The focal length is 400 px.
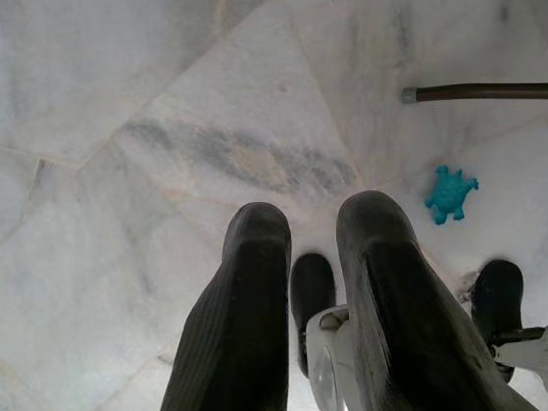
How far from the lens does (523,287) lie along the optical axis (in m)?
0.622

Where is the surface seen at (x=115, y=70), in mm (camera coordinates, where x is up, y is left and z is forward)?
(230, 269, 677)

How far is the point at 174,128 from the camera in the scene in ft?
2.195

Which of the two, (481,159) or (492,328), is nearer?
(492,328)

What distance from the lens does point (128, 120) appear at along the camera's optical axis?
2.210ft

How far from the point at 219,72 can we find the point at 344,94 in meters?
0.214

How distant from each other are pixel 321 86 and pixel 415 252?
0.618m

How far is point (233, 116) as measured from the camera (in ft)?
2.180

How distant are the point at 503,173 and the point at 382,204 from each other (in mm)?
656

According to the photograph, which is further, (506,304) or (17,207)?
(17,207)

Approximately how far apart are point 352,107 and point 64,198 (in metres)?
0.507

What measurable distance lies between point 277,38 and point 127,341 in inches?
22.19

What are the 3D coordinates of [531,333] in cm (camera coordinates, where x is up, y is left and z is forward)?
(-16.6, -33.6, 50.6)

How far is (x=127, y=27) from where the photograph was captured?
677 mm

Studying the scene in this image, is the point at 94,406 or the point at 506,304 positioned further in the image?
the point at 94,406

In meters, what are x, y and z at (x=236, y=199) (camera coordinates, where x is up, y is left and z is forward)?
(0.010, 0.062, 0.661)

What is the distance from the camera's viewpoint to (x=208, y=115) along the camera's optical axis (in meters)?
0.667

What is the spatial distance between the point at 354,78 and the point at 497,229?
34.4 centimetres

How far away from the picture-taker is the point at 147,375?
0.663 metres

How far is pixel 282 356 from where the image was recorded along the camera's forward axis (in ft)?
0.258

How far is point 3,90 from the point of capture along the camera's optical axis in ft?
2.254
